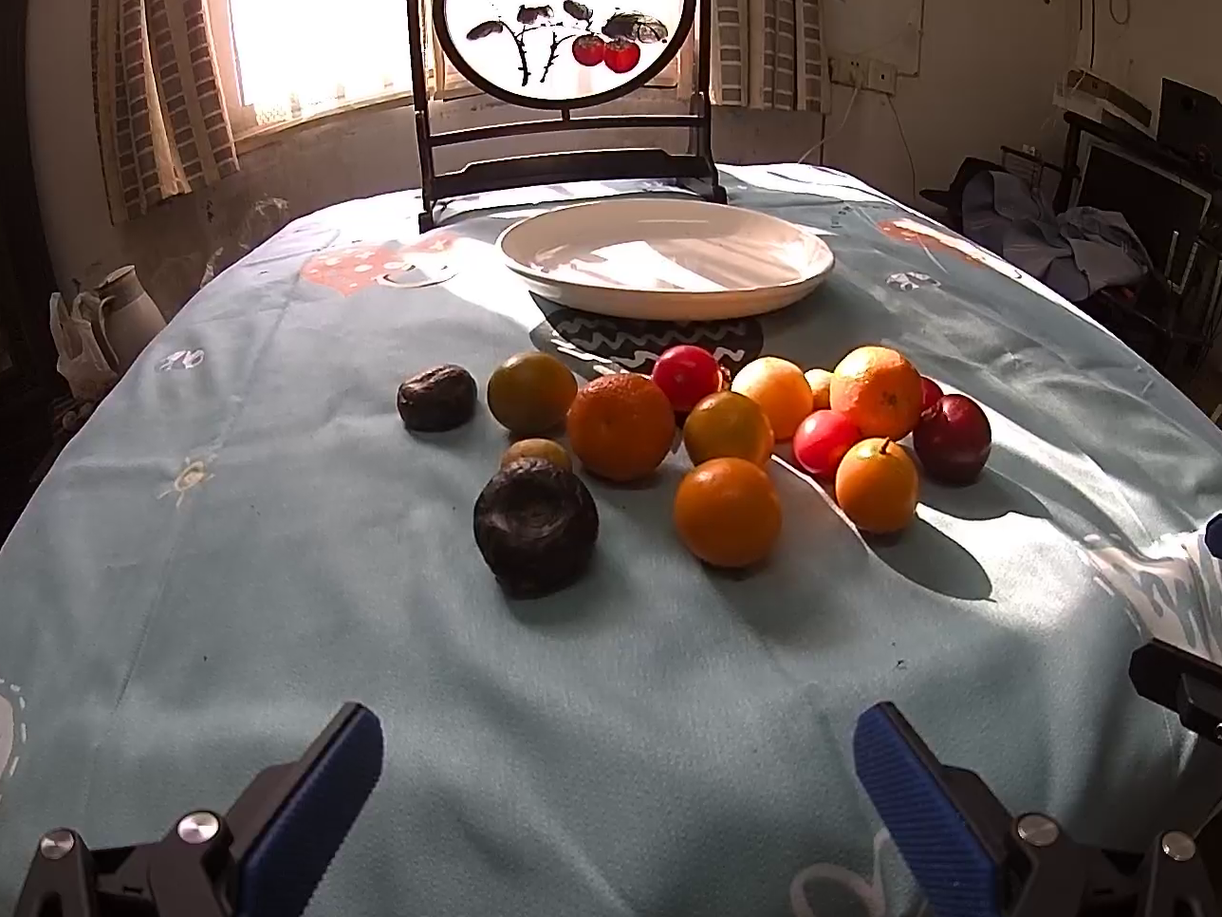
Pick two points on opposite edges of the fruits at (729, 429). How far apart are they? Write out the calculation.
Real size ≈ 3.7 cm
Opposite edges: (683, 427), (773, 431)
Apparent size = √((773 - 683)² + (431 - 427)²) = 90 px
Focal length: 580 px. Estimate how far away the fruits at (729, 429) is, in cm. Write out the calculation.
Distance from the camera = focal length × real size / apparent size = 580 × 3.7 / 90 = 23.8 cm
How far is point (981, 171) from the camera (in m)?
0.950
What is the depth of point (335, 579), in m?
0.210
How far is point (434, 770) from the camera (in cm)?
14.6
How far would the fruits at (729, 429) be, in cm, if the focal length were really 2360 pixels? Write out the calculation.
Distance from the camera = focal length × real size / apparent size = 2360 × 3.7 / 90 = 97.0 cm
